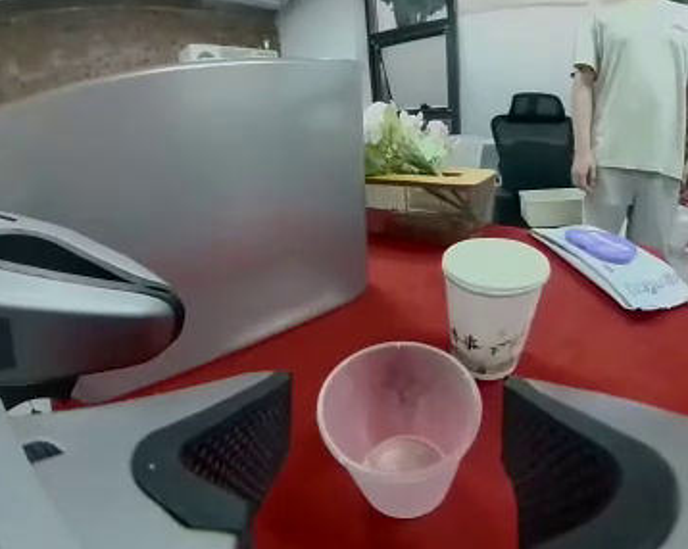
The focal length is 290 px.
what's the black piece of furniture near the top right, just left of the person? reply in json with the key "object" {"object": "office chair"}
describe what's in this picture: a gripper's two jaws are on either side of a translucent cup on a red surface, with a patterned paper cup behind it, a big silver panel on the left, and flowers, a chair and a person in the background.
Can you tell me which is farther away, the pink cup located at (400, 429) or the white cup located at (492, 306)? the white cup
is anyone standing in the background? yes, on the right
